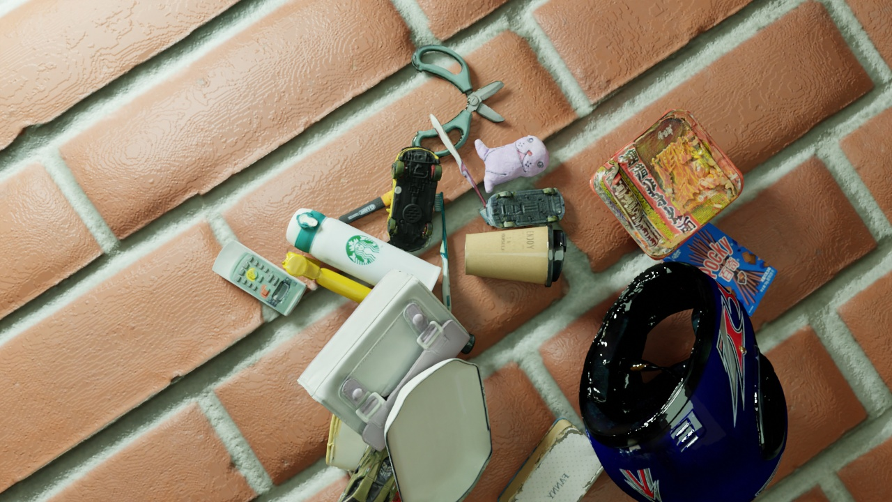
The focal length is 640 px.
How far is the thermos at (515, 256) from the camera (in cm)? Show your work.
Opposite edges: (465, 243), (564, 257)
Real size across the line of sight: about 14.6 cm
Size in the image = sqrt((564 - 465)^2 + (257 - 243)^2) = 100 px
Depth = focal length * real size / size in the image = 640 * 14.6 / 100 = 93.4 cm
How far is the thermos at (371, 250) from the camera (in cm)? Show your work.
Opposite edges: (289, 221), (433, 289)
Real size across the line of sight: about 23.1 cm
Size in the image = sqrt((433 - 289)^2 + (289 - 221)^2) = 159 px
Depth = focal length * real size / size in the image = 640 * 23.1 / 159 = 93.0 cm
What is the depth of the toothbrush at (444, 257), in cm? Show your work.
Opposite edges: (438, 193), (448, 309)
Real size across the line of sight: about 17.5 cm
Size in the image = sqrt((448 - 438)^2 + (309 - 193)^2) = 116 px
Depth = focal length * real size / size in the image = 640 * 17.5 / 116 = 96.6 cm
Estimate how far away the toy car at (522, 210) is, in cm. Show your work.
Opposite edges: (480, 212), (564, 204)
Real size across the line of sight: about 12.7 cm
Size in the image = sqrt((564 - 480)^2 + (212 - 204)^2) = 84 px
Depth = focal length * real size / size in the image = 640 * 12.7 / 84 = 96.8 cm
